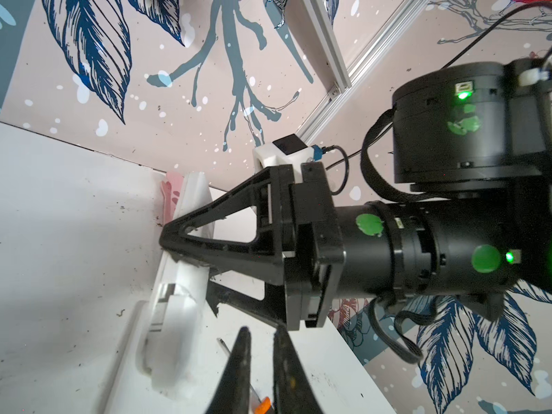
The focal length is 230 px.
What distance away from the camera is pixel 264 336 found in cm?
34.4

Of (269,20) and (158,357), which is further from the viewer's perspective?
(269,20)

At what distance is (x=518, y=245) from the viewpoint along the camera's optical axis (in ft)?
0.437

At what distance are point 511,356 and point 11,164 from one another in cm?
80.8

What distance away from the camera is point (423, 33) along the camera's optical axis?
59.6cm

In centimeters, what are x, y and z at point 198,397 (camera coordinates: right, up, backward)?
(-7.4, -16.9, -22.0)

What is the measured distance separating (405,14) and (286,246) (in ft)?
2.486

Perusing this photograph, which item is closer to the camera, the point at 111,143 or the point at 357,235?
the point at 357,235

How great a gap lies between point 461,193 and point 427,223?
29 millimetres

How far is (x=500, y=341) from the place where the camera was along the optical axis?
1.527 ft

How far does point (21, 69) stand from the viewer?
0.898 ft

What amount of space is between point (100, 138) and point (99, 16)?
0.555 ft

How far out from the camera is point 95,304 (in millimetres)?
207

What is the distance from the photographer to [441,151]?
137 millimetres

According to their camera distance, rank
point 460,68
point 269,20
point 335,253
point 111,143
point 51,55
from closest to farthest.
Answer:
point 335,253 < point 460,68 < point 51,55 < point 111,143 < point 269,20

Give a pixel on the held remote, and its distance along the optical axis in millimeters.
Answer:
(189, 279), 134 millimeters

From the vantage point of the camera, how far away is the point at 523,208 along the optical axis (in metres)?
0.136

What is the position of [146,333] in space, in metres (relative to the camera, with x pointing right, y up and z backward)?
(-0.063, -0.058, -0.110)
